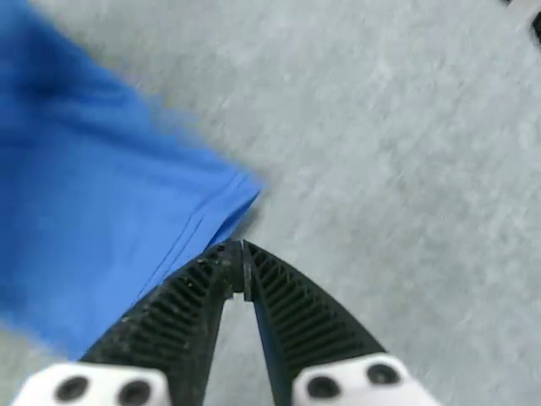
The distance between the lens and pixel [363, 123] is 27.2 cm.
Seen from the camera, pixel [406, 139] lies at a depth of 27.9 cm.
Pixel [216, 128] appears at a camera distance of 25.4 cm.
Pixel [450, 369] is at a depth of 30.4 cm.
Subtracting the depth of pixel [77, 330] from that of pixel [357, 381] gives -16.9 cm.
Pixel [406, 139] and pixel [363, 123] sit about 3.5 cm from each other.
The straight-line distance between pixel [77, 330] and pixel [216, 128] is 15.6 cm.
